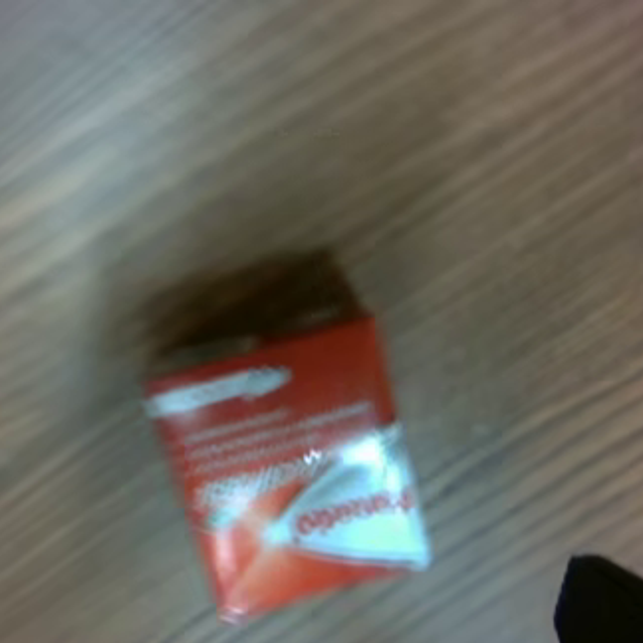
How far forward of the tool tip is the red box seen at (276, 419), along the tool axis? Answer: The forward offset of the red box seen at (276, 419) from the gripper's fingertips along the gripper's axis is 93mm.
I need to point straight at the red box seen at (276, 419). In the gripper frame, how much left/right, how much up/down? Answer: To line the gripper up with the red box seen at (276, 419) in its own frame, it should move 10mm right and 25mm down.
